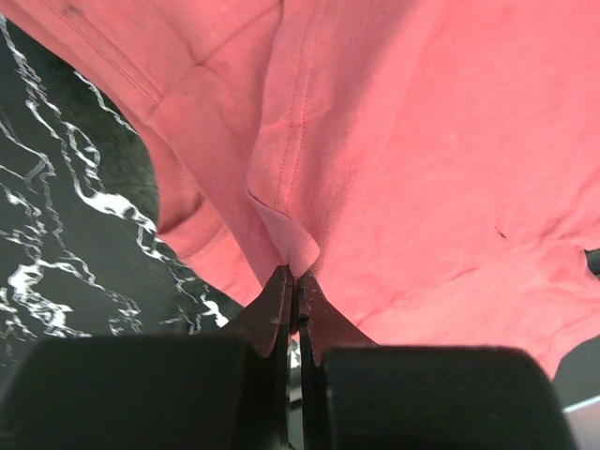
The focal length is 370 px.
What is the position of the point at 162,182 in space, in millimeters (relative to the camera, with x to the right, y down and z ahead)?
(-85, -28, 224)

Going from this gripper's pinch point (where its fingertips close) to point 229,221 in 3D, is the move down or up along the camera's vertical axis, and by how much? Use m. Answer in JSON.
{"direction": "up", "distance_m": 0.023}

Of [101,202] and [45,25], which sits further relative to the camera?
[101,202]

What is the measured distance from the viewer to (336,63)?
19.1 centimetres

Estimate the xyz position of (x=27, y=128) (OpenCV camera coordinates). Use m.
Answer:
(-0.157, -0.057, 0.208)

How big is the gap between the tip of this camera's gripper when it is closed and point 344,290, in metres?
0.132

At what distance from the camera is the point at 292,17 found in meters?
0.188

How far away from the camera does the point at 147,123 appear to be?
201 mm

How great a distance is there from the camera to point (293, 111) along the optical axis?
194 millimetres

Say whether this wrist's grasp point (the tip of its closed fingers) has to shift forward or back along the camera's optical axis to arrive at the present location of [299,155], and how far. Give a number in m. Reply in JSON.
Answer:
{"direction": "forward", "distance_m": 0.043}

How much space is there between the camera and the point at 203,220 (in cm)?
23.0

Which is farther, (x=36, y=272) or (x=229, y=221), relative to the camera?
(x=36, y=272)

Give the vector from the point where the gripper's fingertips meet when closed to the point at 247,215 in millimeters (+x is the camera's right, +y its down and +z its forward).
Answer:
(-26, -26, 44)

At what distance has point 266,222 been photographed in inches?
6.83

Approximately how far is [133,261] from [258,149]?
122 millimetres

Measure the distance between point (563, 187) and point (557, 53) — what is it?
0.094 meters

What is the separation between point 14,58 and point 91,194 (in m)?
0.080

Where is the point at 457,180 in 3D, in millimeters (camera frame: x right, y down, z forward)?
(108, -33, 252)

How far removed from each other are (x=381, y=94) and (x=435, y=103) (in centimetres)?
5.3

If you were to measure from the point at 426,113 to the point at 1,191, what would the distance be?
266 millimetres

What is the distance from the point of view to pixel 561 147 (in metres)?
0.252

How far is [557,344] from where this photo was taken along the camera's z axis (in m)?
0.317

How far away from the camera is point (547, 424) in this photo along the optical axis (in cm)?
3.0

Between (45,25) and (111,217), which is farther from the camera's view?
(111,217)

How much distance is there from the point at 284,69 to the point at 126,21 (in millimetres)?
82
